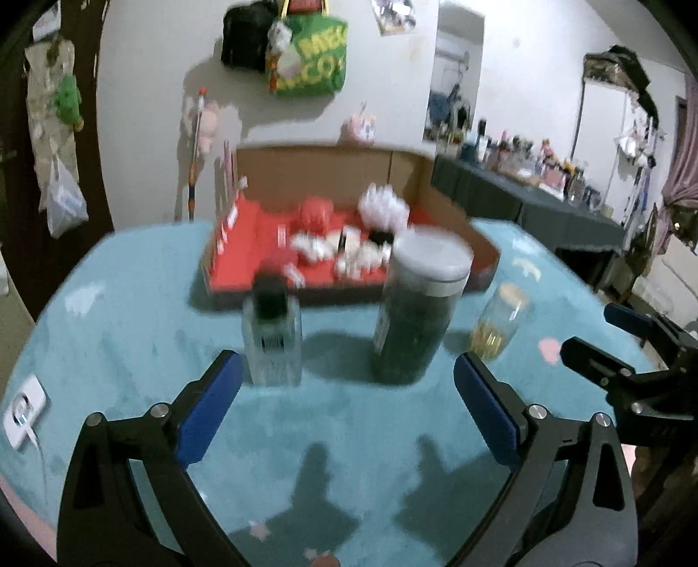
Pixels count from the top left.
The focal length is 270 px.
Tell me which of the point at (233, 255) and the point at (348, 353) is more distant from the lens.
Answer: The point at (233, 255).
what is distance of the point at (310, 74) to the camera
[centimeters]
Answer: 83.0 centimetres.
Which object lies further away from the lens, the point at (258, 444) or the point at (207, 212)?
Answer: The point at (207, 212).
